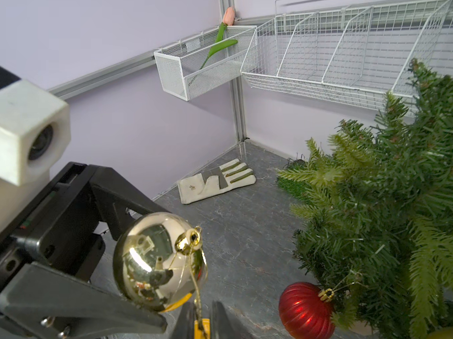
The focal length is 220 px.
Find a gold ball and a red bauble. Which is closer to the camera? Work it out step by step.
Gold ball: pixel (158, 254), depth: about 12.8 cm
Red bauble: pixel (305, 313), depth: about 22.8 cm
Comparison: 12.8 < 22.8
Answer: gold ball
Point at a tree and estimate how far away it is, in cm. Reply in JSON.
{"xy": [407, 208], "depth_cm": 23.3}
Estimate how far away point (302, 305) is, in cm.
23.3
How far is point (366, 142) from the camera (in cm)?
25.4
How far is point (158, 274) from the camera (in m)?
0.126
